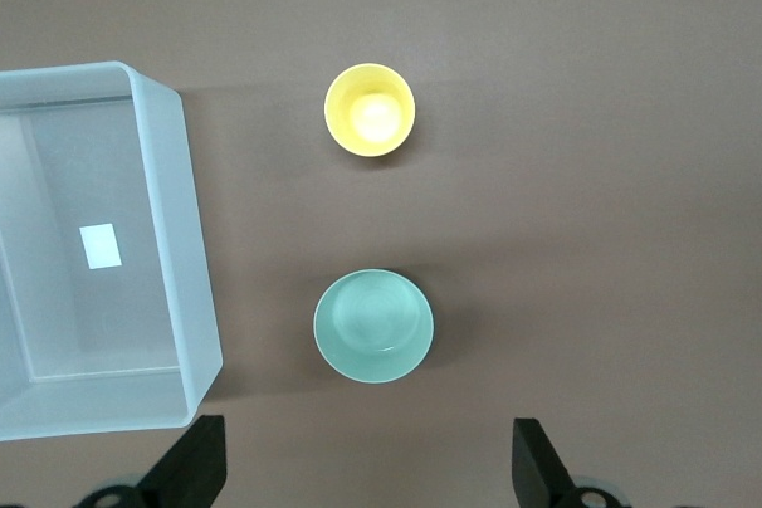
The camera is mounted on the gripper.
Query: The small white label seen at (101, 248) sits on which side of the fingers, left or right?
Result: left
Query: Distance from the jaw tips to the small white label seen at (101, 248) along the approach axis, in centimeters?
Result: 33.0
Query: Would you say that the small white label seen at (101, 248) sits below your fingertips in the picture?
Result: no
